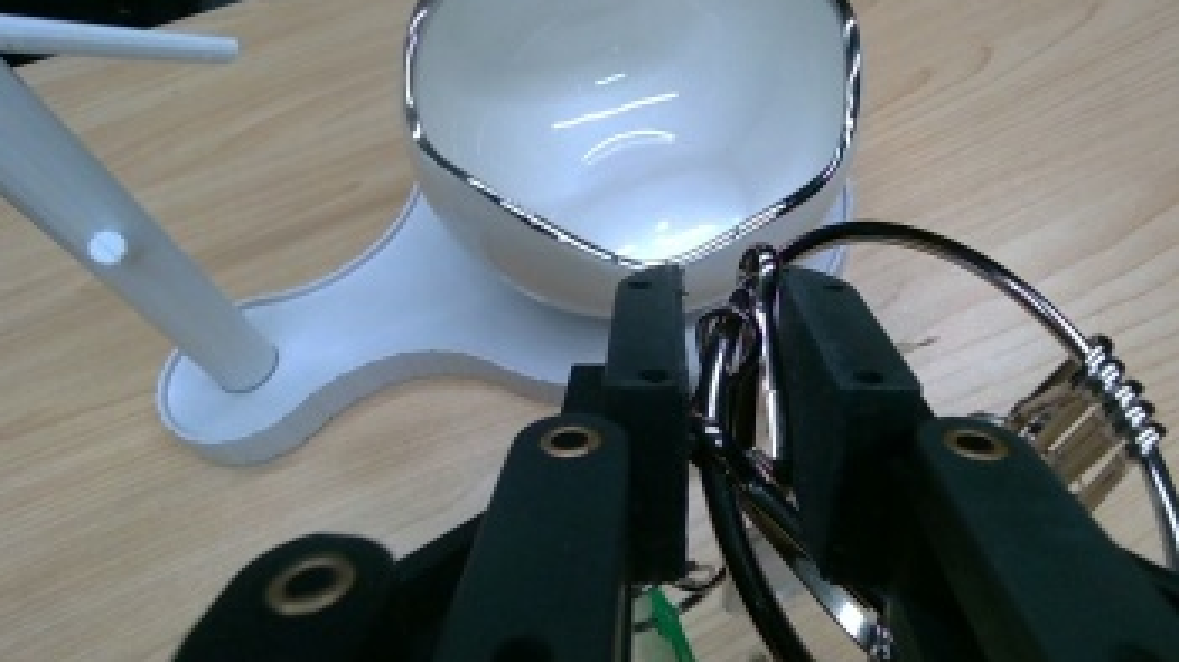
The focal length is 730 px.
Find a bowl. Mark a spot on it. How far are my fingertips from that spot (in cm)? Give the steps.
Where the fingertips would meet: pixel (724, 327), depth ≈ 11.2 cm
Bowl: pixel (636, 48), depth ≈ 26.8 cm
Ahead = object depth - fingertip depth = 26.8 - 11.2 = 15.6 cm
Right of the fingertips ≈ -1.8 cm
Down from the fingertips ≈ -9.3 cm
Total distance = sqrt(ahead^2 + right^2 + down^2) = sqrt(15.6^2 + (-1.8)^2 + (-9.3)^2) = 18.3 cm
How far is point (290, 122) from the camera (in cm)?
33.6
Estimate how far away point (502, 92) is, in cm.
26.0
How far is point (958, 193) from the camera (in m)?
0.283
